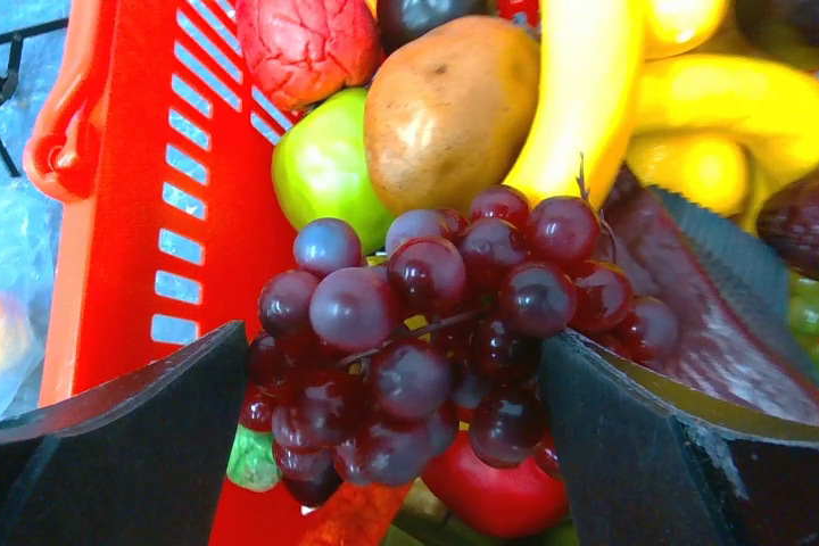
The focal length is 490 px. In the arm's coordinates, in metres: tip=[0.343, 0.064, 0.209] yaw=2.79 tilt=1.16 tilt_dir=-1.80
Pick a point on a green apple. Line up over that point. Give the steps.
Green apple: at (320, 173)
Spot straight below the gripper: (391, 329)
Error right in the image ~ -0.042 m
Error up in the image ~ 0.075 m
Image right, in the arm's axes = (cos(yaw), sin(yaw)) = (cos(2.79), sin(2.79)) = (-0.939, 0.344)
Image up, in the arm's axes = (-sin(yaw), cos(yaw)) = (-0.344, -0.939)
Move = error right * image right + error up * image up = -0.042 * (-0.939, 0.344) + 0.075 * (-0.344, -0.939) = (0.014, -0.085) m
New position = tip + move = (0.343, 0.064) + (0.014, -0.085) = (0.357, -0.021) m
Distance to move = sqrt(0.014**2 + (-0.085)**2) = 0.086 m
Already lined up (within 0.02 m)? 0.086 >= 0.02, so no
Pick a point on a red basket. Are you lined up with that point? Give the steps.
Red basket: at (159, 127)
Spot straight below the gripper: (391, 329)
Error right in the image ~ -0.087 m
Error up in the image ~ 0.077 m
Image right, in the arm's axes = (cos(yaw), sin(yaw)) = (cos(2.79), sin(2.79)) = (-0.939, 0.344)
Image up, in the arm's axes = (-sin(yaw), cos(yaw)) = (-0.344, -0.939)
Move = error right * image right + error up * image up = -0.087 * (-0.939, 0.344) + 0.077 * (-0.344, -0.939) = (0.055, -0.102) m
New position = tip + move = (0.343, 0.064) + (0.055, -0.102) = (0.398, -0.038) m
Distance to move = sqrt(0.055**2 + (-0.102)**2) = 0.116 m
Lined up (within 0.02 m)? 0.116 >= 0.02, so no
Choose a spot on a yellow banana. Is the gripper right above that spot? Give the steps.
Yellow banana: at (592, 31)
Spot straight below the gripper: (391, 329)
Error right in the image ~ 0.067 m
Error up in the image ~ 0.099 m
Image right, in the arm's axes = (cos(yaw), sin(yaw)) = (cos(2.79), sin(2.79)) = (-0.939, 0.344)
Image up, in the arm's axes = (-sin(yaw), cos(yaw)) = (-0.344, -0.939)
Move = error right * image right + error up * image up = 0.067 * (-0.939, 0.344) + 0.099 * (-0.344, -0.939) = (-0.097, -0.070) m
New position = tip + move = (0.343, 0.064) + (-0.097, -0.070) = (0.246, -0.006) m
Distance to move = sqrt((-0.097)**2 + (-0.070)**2) = 0.120 m
Lined up (within 0.02 m)? 0.120 >= 0.02, so no
